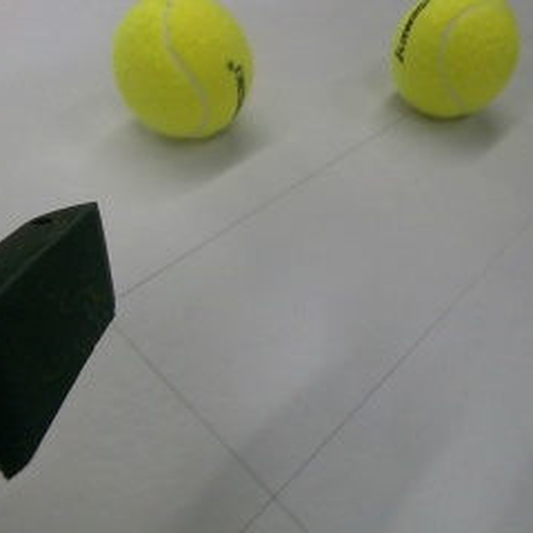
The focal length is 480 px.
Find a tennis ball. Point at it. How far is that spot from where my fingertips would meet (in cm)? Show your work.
Where the fingertips would meet: pixel (320, 245), depth ~ 10.8 cm
Tennis ball: pixel (183, 63), depth ~ 20.5 cm
Forward = object depth - fingertip depth = 20.5 - 10.8 = 9.7 cm
Right of the fingertips ~ -5.4 cm
Down from the fingertips ~ -8.2 cm
Total distance = sqrt(forward**2 + right**2 + down**2) = sqrt(9.7**2 + (-5.4)**2 + (-8.2)**2) = 13.8 cm
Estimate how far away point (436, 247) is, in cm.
21.2
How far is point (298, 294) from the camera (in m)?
0.19
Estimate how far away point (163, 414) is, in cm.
15.2
